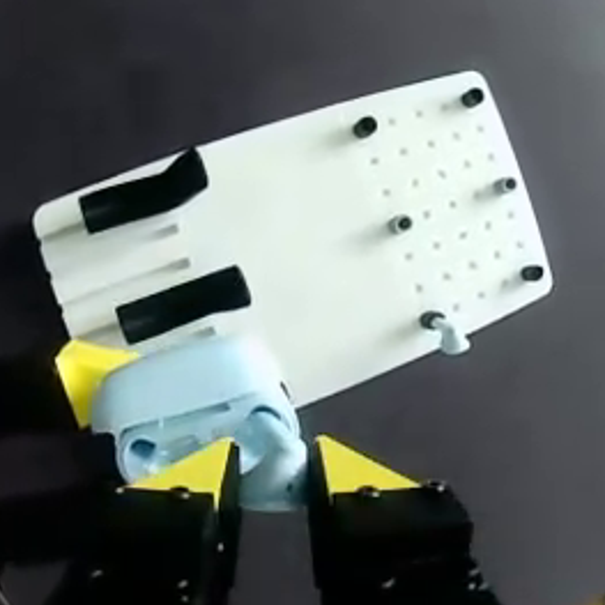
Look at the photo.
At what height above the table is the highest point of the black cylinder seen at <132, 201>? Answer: It reaches 4.4 cm.
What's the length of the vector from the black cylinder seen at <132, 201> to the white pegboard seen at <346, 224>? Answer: Estimated: 12.0 cm.
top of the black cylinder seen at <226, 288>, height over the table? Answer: It reaches 4.4 cm.
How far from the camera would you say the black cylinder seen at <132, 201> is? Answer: I'd say 23.8 cm.
